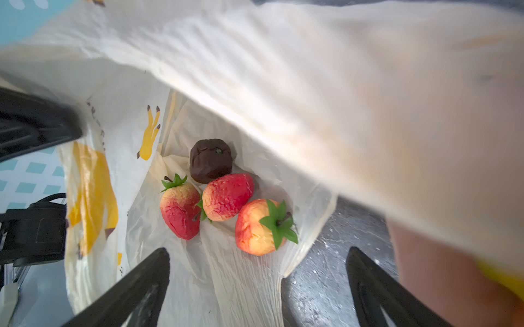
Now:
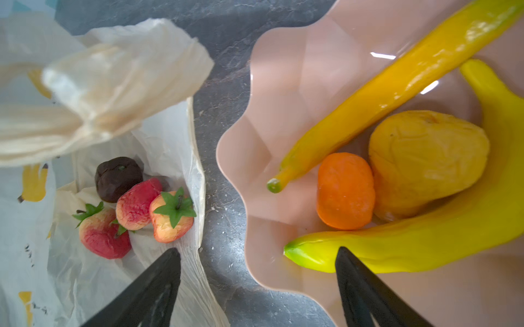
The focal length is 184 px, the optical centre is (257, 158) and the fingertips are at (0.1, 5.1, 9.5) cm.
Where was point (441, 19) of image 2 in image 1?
out of view
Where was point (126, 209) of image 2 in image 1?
[216, 197]
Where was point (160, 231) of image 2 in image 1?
[255, 243]
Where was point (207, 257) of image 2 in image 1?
[284, 290]
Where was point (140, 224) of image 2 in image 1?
[222, 218]
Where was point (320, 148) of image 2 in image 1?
out of view
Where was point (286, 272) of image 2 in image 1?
out of view
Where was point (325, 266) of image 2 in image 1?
out of view
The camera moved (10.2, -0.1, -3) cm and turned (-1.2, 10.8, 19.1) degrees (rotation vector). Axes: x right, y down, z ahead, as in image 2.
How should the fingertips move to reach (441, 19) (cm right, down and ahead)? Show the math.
In image 1: out of view, so can't triangulate
Estimated depth ≈ 13.6 cm
Right of the camera ≈ 13.7 cm
Down from the camera ≈ -9.7 cm
Offset = (right, down, depth) - fingertips = (13.7, -9.7, 13.6) - (0.1, 5.1, 9.5) = (13.6, -14.8, 4.1) cm
Is that point where the fingertips would close? no
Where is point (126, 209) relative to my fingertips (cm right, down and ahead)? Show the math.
In image 1: (216, 197)
Lens distortion: small
With the camera's turn undone = (216, 197) rotated by (1.2, -10.8, -19.1) degrees = (194, 213)
Parallax in x = 194 - 126 = 68 px
Pixels from centre = 194 - 257 = -63 px
Depth = (focal length · move right - pixels from centre · move ahead) / parallax = (184 · 10.2 - (-63) · (-3)) / 68 = (1876.8 - 189) / 68 = 1687.8 / 68 = 24.8 cm
Right of the camera ≈ -17.7 cm
Down from the camera ≈ 6.4 cm
Offset = (right, down, depth) - fingertips = (-17.7, 6.4, 24.8) - (0.1, 5.1, 9.5) = (-17.8, 1.3, 15.3) cm
Is that point where the fingertips would close? no
